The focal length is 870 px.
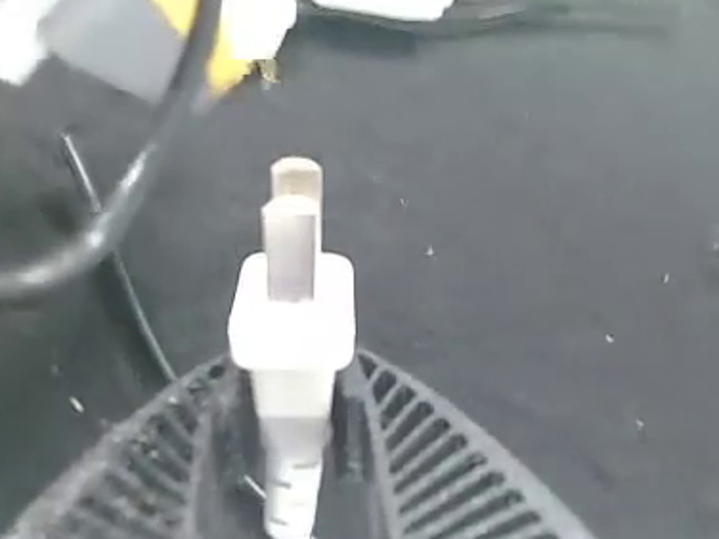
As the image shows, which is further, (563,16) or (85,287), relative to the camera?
(563,16)

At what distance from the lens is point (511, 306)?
0.816ft

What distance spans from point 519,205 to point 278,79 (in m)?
0.085

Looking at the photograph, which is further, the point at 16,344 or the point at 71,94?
the point at 71,94

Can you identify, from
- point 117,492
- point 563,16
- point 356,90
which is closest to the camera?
point 117,492

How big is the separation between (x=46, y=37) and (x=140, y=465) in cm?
5.7

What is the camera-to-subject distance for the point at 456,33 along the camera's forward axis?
31.0cm

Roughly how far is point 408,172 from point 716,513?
128 millimetres

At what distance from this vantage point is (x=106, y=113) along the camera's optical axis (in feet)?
0.742

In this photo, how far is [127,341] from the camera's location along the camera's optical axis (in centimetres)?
19.6

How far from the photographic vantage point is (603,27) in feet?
1.165

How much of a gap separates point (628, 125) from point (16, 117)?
8.48 inches

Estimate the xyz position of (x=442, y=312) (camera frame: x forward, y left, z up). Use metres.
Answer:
(0.237, -0.023, -0.012)

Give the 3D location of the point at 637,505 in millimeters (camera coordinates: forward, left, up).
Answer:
(229, -73, -62)

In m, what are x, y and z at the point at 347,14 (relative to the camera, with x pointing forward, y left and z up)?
(0.282, 0.004, 0.083)

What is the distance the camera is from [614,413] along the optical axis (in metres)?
0.243

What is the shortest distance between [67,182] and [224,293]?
4.6cm

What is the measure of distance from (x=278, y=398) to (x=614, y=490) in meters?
0.141

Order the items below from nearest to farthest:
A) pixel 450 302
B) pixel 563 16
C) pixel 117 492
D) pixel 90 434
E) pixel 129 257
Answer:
1. pixel 117 492
2. pixel 90 434
3. pixel 129 257
4. pixel 450 302
5. pixel 563 16

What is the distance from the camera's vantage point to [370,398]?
116 millimetres

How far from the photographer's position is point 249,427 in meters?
0.121

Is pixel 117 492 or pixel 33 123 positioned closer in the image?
pixel 117 492

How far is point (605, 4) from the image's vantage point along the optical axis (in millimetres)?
367
